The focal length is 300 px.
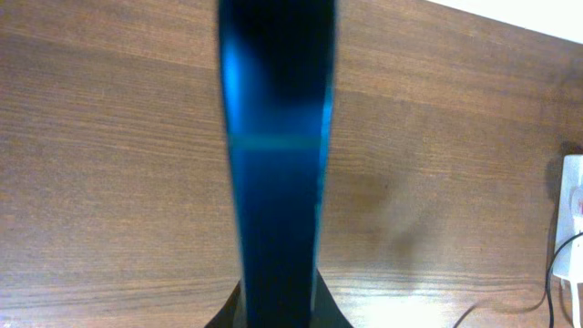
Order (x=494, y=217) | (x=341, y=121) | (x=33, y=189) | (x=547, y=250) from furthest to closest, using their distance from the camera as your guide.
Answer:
(x=547, y=250) → (x=494, y=217) → (x=341, y=121) → (x=33, y=189)

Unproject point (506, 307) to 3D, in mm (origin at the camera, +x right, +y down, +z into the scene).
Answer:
(343, 229, 469)

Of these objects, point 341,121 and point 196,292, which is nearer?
point 196,292

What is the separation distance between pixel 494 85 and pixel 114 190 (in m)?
0.548

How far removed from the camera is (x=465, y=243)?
1.460ft

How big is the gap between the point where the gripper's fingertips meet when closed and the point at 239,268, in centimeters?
27.9

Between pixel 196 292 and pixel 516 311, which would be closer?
pixel 196 292

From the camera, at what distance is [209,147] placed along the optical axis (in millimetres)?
342

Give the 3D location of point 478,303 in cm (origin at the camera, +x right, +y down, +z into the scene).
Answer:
(28.9, 21.6, 45.4)

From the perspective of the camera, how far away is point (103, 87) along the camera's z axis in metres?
0.311

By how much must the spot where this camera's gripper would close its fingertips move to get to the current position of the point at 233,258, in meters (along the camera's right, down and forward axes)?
(-0.068, 0.077, 0.255)

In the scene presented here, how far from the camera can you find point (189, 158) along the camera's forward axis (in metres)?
0.336

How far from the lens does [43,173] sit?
0.297m

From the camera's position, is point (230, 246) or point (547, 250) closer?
point (230, 246)

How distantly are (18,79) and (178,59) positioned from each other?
0.153 metres

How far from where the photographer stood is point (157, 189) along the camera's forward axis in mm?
327

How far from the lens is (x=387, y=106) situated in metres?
0.405

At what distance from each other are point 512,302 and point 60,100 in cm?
68.3

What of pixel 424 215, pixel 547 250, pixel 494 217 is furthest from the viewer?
pixel 547 250

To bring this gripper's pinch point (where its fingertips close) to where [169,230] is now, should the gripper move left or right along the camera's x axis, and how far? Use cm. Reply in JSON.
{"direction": "left", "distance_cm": 13.6}

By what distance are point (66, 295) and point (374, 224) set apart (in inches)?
14.36

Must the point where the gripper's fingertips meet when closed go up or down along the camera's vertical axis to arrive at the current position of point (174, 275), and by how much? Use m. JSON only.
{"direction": "down", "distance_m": 0.091}

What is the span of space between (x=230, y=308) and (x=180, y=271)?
30.2 cm

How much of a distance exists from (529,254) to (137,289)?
584mm

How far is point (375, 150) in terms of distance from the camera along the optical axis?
0.401 meters

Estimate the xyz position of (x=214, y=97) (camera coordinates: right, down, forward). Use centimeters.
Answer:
(-9.0, -7.9, 34.3)

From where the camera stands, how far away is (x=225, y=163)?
1.139 feet
